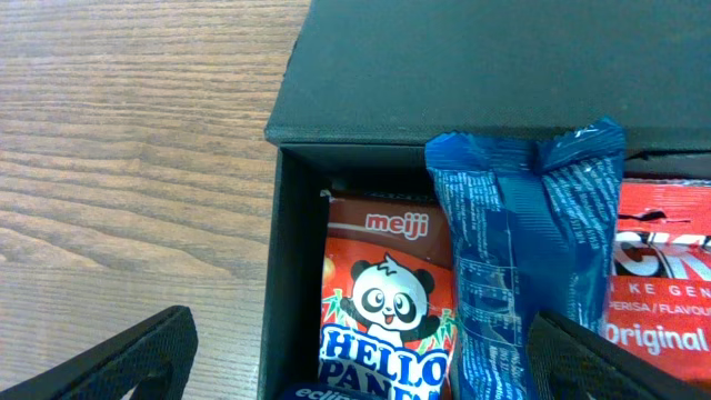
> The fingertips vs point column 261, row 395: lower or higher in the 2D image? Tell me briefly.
In the 2D image, the fingertips appear higher than point column 261, row 395.
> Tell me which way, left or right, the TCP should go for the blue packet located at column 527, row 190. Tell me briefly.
Looks like right.
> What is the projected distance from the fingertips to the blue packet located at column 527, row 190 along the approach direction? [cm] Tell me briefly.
2.3 cm from the fingertips.
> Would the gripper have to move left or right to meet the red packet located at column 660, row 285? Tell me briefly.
Right, that's it.
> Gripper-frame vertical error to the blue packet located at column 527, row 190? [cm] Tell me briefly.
About 3.0 cm up.
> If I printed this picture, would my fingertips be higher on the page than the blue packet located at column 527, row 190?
No.
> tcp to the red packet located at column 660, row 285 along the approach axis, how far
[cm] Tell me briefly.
Something like 2.8 cm.
